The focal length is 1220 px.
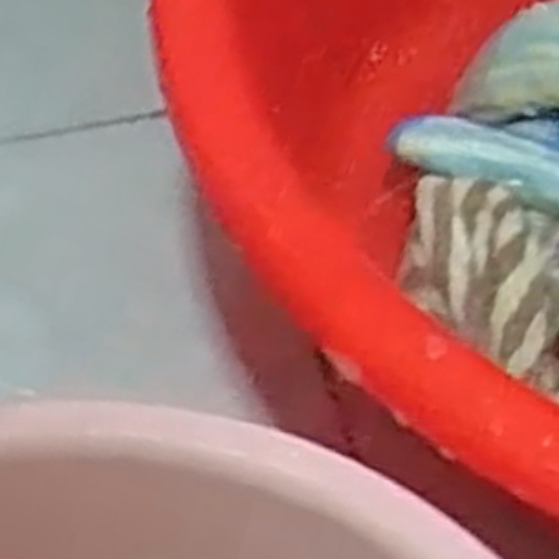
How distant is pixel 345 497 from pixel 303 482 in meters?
0.013

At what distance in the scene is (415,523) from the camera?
14.00 inches

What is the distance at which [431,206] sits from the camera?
525 millimetres

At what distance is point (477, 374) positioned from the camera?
1.151 ft

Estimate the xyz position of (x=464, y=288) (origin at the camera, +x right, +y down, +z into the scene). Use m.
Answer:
(0.074, 0.004, 0.488)

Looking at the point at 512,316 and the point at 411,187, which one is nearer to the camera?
the point at 512,316

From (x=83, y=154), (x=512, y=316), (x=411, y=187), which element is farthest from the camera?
(x=83, y=154)

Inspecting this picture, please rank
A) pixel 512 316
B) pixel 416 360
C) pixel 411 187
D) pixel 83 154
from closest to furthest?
pixel 416 360 → pixel 512 316 → pixel 411 187 → pixel 83 154

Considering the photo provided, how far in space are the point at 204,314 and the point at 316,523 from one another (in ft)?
0.710

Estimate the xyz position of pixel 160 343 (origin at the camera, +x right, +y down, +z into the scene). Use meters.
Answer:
(-0.054, 0.029, 0.559)

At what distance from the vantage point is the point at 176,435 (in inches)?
14.59

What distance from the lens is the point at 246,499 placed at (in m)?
0.365

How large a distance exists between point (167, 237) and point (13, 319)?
3.25 inches

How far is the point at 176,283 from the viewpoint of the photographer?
572 millimetres

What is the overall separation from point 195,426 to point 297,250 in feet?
0.206

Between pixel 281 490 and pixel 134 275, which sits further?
pixel 134 275

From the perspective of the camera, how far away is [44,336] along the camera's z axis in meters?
0.562

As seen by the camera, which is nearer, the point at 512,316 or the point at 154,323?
the point at 512,316

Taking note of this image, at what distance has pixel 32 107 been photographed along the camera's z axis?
63.6 cm

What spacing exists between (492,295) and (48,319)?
207 millimetres

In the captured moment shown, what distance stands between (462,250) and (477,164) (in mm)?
56

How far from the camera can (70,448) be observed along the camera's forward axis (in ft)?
1.216

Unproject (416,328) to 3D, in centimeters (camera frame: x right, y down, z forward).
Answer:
(4.0, 1.5, 35.9)
